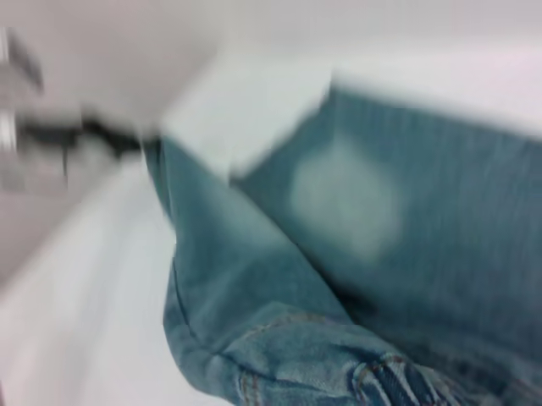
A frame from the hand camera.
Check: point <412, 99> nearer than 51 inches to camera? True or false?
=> True.
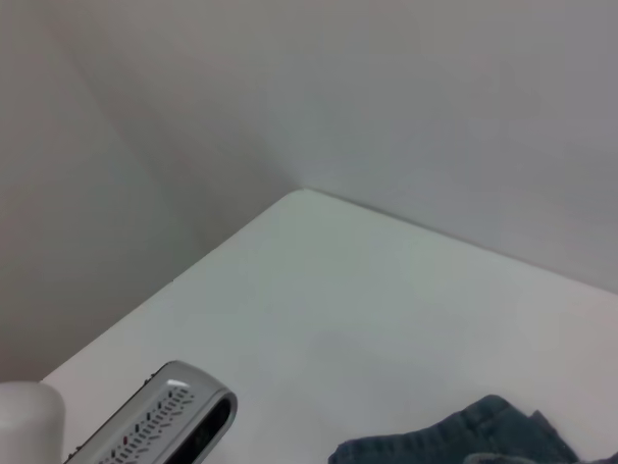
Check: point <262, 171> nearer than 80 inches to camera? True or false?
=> True.
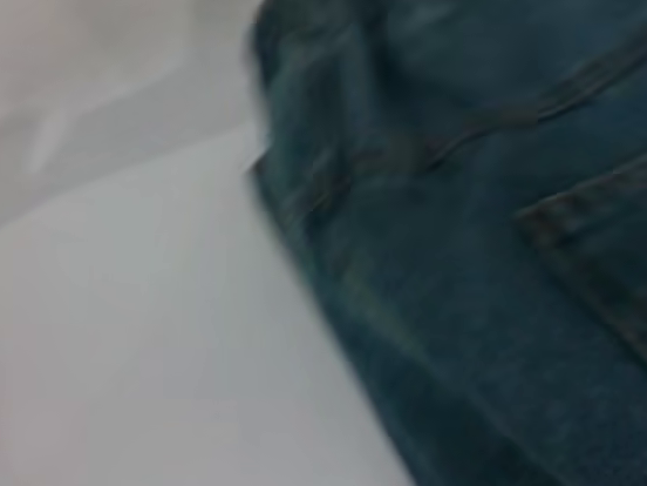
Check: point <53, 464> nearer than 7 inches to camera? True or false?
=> False.
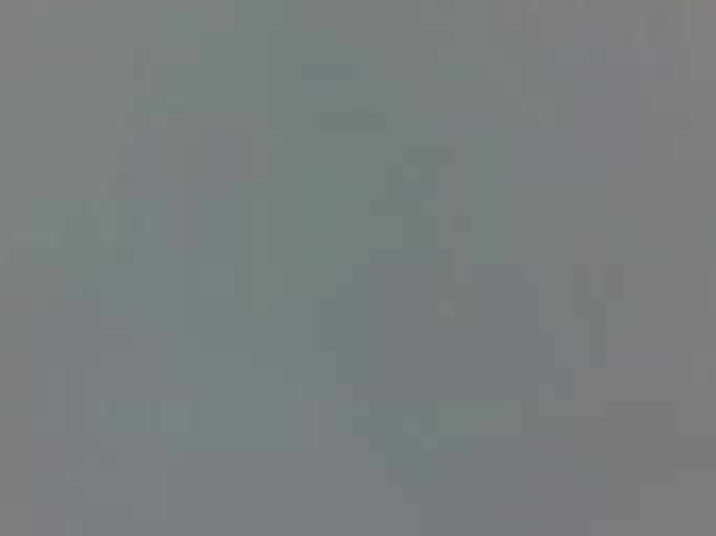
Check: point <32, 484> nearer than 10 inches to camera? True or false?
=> False.
